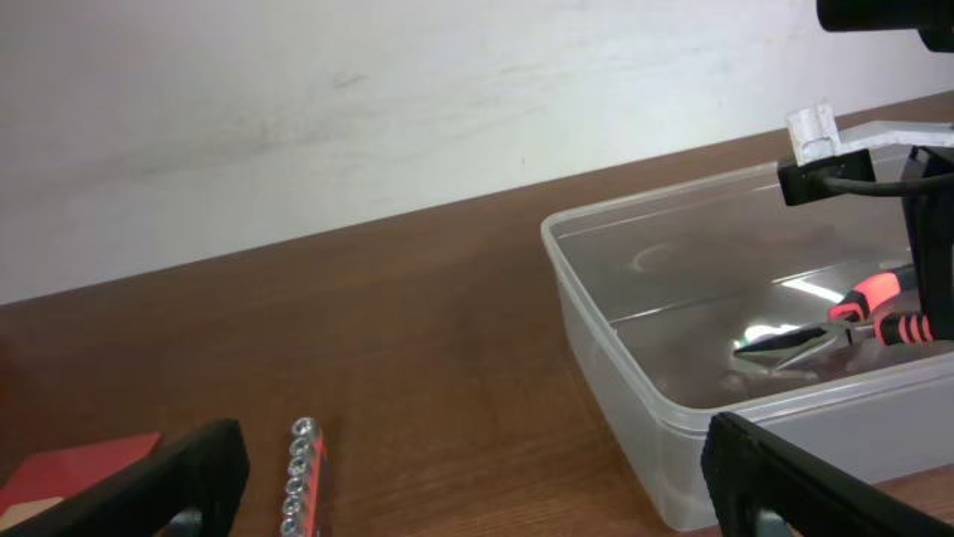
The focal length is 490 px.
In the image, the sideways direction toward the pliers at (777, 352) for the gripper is right.
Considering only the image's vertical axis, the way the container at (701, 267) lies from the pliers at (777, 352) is up.
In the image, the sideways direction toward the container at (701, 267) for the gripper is right.
